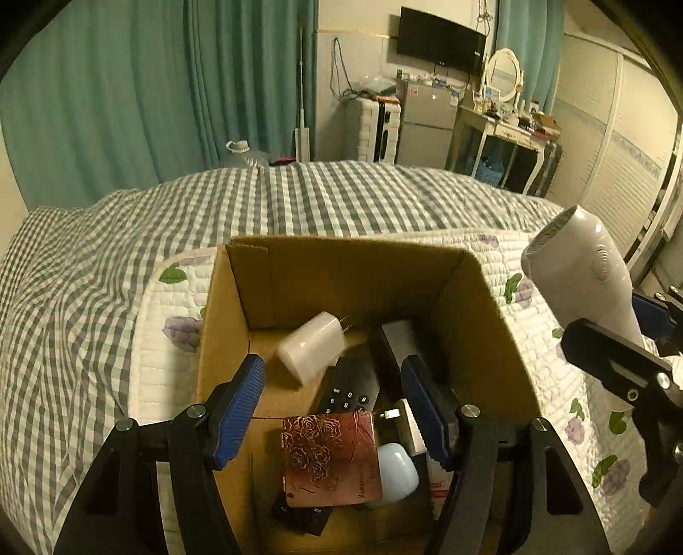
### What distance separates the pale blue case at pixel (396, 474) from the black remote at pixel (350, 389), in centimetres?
about 8.0 centimetres

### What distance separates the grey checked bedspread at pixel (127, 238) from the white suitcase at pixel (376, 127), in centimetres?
about 156.6 centimetres

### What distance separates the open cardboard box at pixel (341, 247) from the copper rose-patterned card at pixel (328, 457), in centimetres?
about 14.6 centimetres

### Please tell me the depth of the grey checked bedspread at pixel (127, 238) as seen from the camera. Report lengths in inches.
about 10.9 inches

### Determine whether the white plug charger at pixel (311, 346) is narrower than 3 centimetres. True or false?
false

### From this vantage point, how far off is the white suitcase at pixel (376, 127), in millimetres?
about 1391 millimetres

